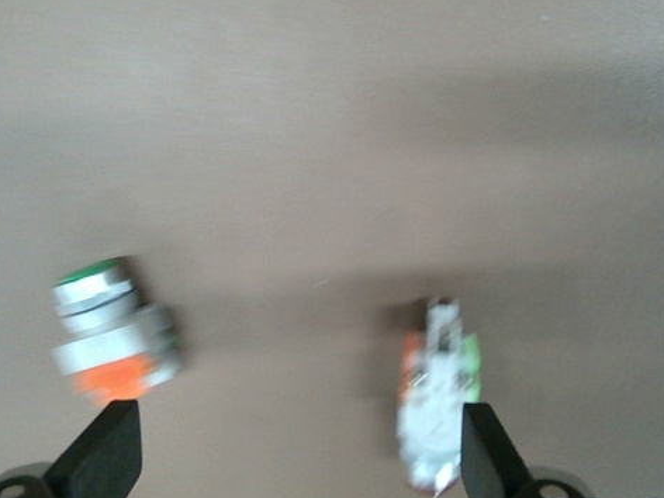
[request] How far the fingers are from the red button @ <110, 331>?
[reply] 122 mm
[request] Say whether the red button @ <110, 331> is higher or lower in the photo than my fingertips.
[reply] higher
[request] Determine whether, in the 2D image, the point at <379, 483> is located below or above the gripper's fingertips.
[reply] below
